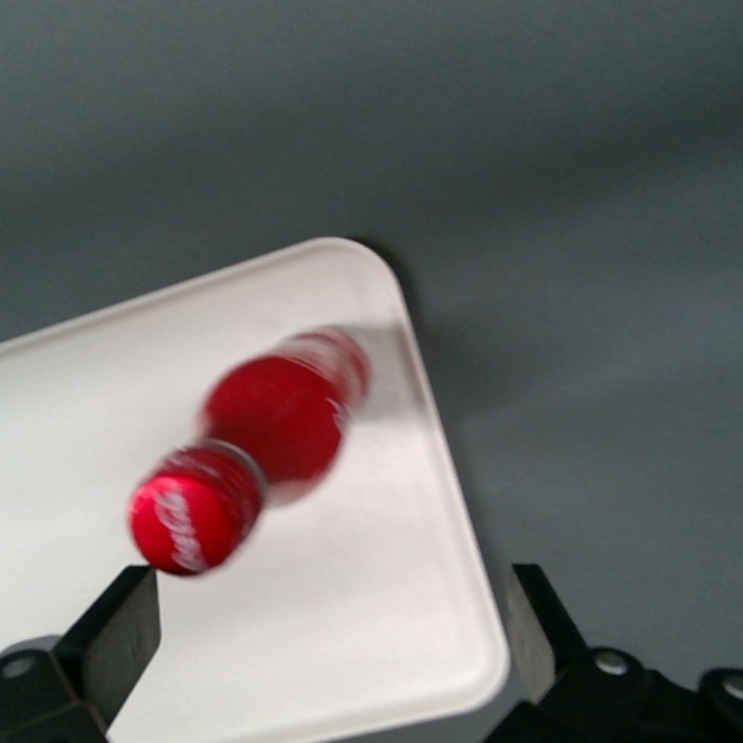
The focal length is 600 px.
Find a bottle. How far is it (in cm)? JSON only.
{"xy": [270, 426], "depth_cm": 17.7}
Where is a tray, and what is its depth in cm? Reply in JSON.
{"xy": [349, 623], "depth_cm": 33.0}
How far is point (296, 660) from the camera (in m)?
0.34
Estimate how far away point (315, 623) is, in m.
0.33
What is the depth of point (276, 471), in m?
0.17
